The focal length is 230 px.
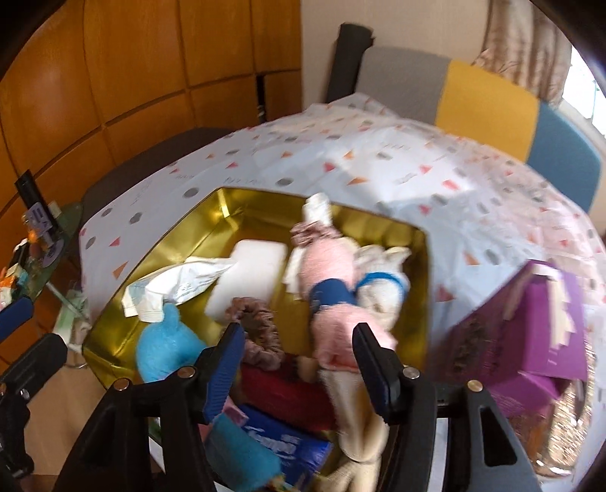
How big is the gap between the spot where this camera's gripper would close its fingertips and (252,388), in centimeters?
6.5

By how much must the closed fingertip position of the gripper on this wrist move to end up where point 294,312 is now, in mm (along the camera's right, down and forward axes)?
(-5, 11, 99)

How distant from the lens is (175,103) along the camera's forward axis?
69.4 cm

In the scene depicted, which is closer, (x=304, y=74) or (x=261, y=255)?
(x=261, y=255)

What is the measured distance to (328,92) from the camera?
92.2cm

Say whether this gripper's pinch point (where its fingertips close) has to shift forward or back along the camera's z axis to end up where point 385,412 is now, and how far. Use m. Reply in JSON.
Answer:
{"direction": "back", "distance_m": 0.067}

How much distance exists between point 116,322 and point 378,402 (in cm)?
24.9

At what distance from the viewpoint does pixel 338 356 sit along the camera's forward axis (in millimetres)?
142

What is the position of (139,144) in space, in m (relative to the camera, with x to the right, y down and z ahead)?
(-0.623, -0.474, 0.671)

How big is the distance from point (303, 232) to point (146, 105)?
35.83 inches

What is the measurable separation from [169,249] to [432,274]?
32.4 centimetres

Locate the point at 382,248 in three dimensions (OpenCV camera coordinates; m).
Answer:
(0.099, -0.019, 0.260)

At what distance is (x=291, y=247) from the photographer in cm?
28.3

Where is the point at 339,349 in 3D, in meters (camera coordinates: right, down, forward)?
(0.027, 0.056, 0.144)

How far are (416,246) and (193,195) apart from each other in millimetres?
376

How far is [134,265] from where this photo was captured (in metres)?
0.28

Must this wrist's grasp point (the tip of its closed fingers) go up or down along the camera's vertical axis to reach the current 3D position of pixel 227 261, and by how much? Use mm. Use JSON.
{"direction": "up", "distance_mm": 40}

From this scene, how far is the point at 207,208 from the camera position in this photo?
294 millimetres

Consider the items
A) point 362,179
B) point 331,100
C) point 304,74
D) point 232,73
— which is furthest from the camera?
point 304,74

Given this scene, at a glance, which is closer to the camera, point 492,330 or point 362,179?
point 492,330

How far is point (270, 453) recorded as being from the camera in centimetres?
9.9

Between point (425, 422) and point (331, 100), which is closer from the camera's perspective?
point (425, 422)

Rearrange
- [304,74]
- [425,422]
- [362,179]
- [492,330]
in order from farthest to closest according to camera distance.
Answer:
[304,74] > [362,179] > [492,330] > [425,422]

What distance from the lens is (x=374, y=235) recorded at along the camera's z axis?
265mm

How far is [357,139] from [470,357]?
471mm

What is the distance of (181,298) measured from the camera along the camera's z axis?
19.8 cm

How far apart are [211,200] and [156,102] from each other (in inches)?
30.74
